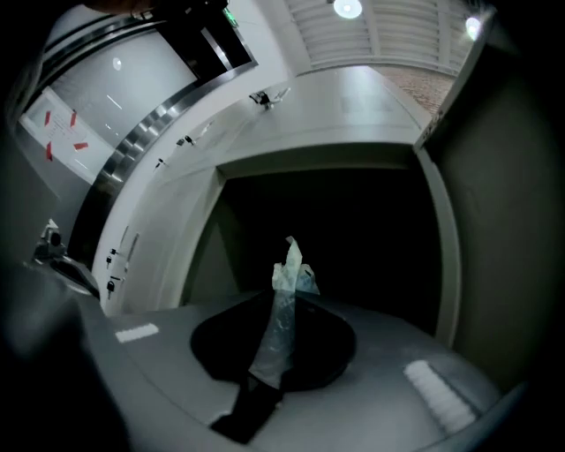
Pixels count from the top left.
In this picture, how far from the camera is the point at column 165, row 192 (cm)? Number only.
25.3

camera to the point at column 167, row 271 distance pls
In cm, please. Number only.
13.2

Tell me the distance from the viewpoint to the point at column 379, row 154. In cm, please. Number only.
10.1

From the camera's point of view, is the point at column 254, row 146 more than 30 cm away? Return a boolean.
False

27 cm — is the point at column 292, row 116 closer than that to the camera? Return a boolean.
True

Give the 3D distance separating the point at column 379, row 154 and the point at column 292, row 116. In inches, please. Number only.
5.4

